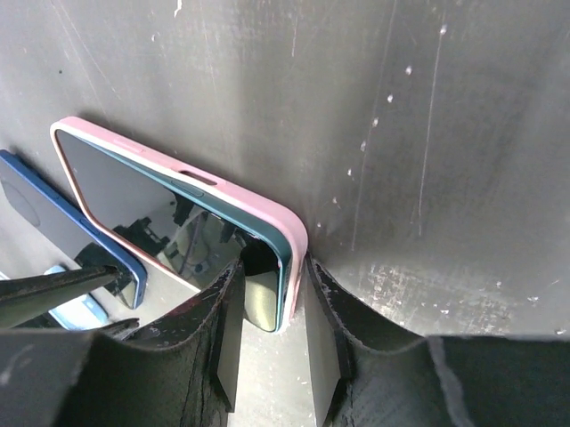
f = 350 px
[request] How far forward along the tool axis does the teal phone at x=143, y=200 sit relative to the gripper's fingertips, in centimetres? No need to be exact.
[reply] about 4 centimetres
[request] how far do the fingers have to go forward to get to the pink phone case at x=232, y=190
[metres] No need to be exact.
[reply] about 0.02 metres
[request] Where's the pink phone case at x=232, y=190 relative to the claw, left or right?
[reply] left
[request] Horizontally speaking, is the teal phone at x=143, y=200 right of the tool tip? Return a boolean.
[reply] false
